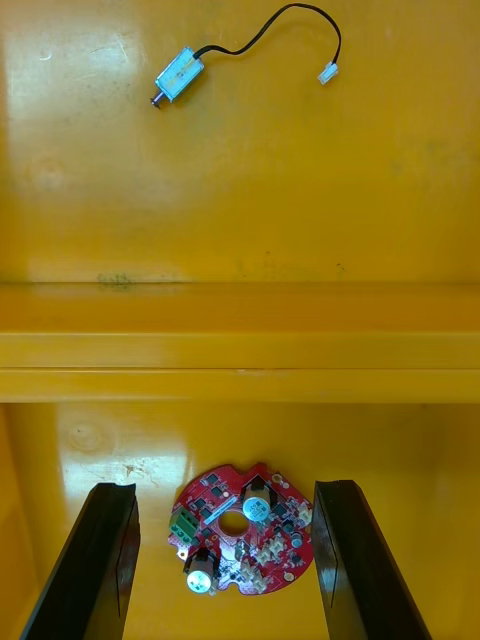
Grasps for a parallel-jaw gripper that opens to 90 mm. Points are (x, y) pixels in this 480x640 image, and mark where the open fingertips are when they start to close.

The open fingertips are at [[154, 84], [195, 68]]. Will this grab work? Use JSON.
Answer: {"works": false, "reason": "too_narrow"}

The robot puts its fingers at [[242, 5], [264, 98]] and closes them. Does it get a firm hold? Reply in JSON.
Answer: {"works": false, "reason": "misses"}

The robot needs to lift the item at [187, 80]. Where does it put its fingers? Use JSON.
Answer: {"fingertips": [[148, 54], [201, 113]]}

